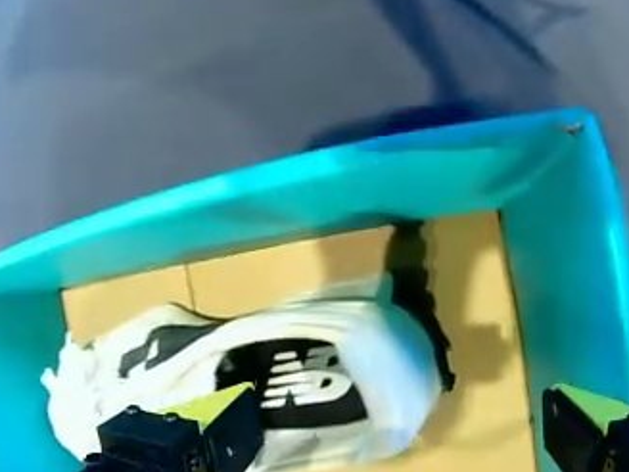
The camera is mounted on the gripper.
Determine the distance from the shoe near <275, 392> to the box wall near <589, 267>. Reply in plain English.
As the crow flies, the shoe near <275, 392> to the box wall near <589, 267> is 168 millimetres.

Taking depth into account, what's the distance between the surface at <133, 116> and the surface at <307, 296>? Reply in plain English.
The surface at <133, 116> and the surface at <307, 296> are 209 millimetres apart.

Judging from the image, how far is the surface at <100, 181> from the surface at <392, 436>? Reply in plain English.
As the crow flies, the surface at <100, 181> to the surface at <392, 436> is 300 millimetres.

